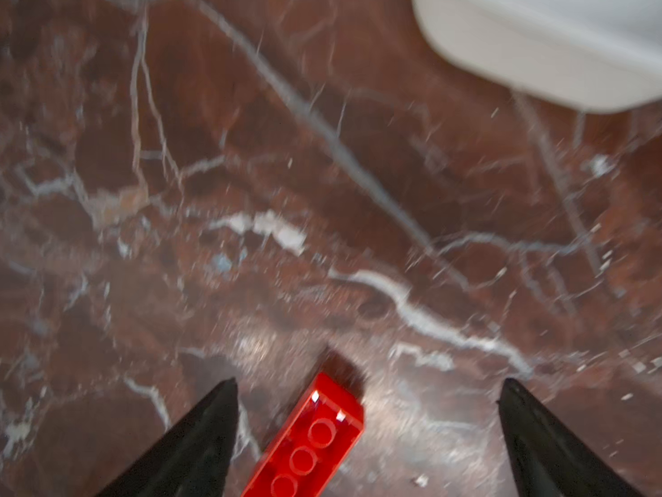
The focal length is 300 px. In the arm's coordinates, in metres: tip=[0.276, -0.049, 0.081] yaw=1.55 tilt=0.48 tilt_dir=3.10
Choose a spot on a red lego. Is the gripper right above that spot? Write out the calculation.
Red lego: pixel (319, 434)
Where the gripper would land: (363, 324)
Offset right in the picture ≈ -0.022 m
Offset up in the picture ≈ -0.045 m
Picture right, in the arm's axes = (cos(yaw), sin(yaw)) = (cos(1.55), sin(1.55)) = (0.021, 1.000)
Picture up, in the arm's axes = (-sin(yaw), cos(yaw)) = (-1.000, 0.021)
Move = offset right × picture right + offset up × picture up = -0.022 × (0.021, 1.000) + (-0.045) × (-1.000, 0.021) = (0.045, -0.023) m
Target = tip + move = (0.276, -0.049) + (0.045, -0.023) = (0.321, -0.072) m
Length of the move = √(0.045² + (-0.023)²) = 0.051 m
Lined up (within 0.02 m)? 0.051 ≥ 0.02, so no
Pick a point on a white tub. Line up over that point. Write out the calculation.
White tub: pixel (603, 34)
Where the gripper would land: (363, 324)
Offset right in the picture ≈ 0.082 m
Offset up in the picture ≈ 0.112 m
Picture right, in the arm's axes = (cos(yaw), sin(yaw)) = (cos(1.55), sin(1.55)) = (0.021, 1.000)
Picture up, in the arm's axes = (-sin(yaw), cos(yaw)) = (-1.000, 0.021)
Move = offset right × picture right + offset up × picture up = 0.082 × (0.021, 1.000) + 0.112 × (-1.000, 0.021) = (-0.110, 0.084) m
Target = tip + move = (0.276, -0.049) + (-0.110, 0.084) = (0.166, 0.035) m
Length of the move = √((-0.110)² + 0.084²) = 0.138 m
Lined up already (within 0.02 m)? 0.138 ≥ 0.02, so no
